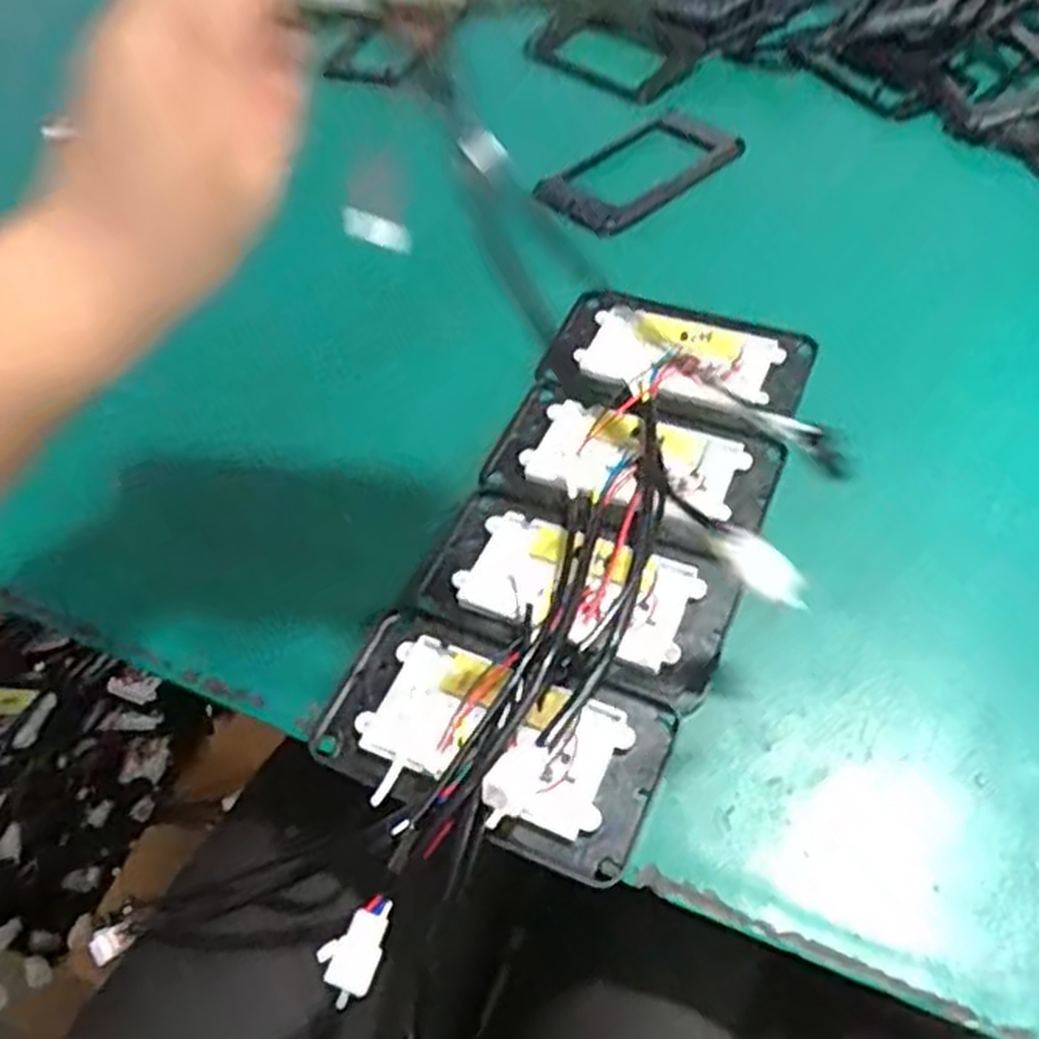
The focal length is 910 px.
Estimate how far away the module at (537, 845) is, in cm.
40.3
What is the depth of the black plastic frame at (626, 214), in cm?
66.0
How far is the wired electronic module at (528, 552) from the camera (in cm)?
44.3
